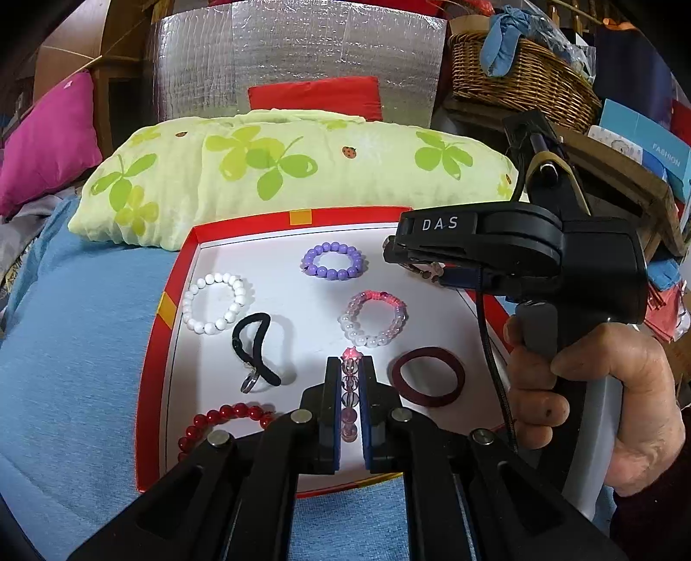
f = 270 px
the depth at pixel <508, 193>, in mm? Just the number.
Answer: 350
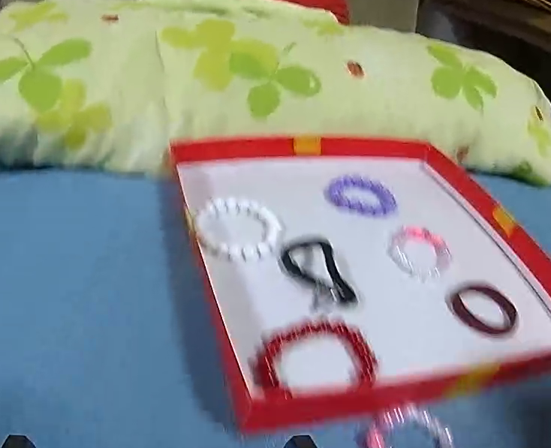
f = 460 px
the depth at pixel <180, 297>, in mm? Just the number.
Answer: 270
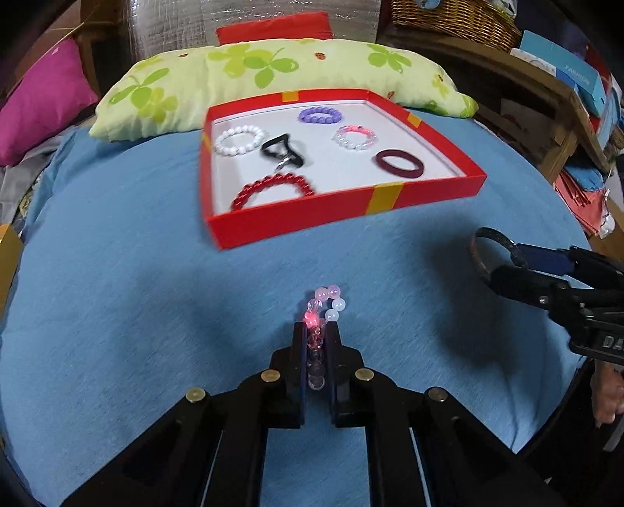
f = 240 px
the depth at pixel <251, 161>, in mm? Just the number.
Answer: 218
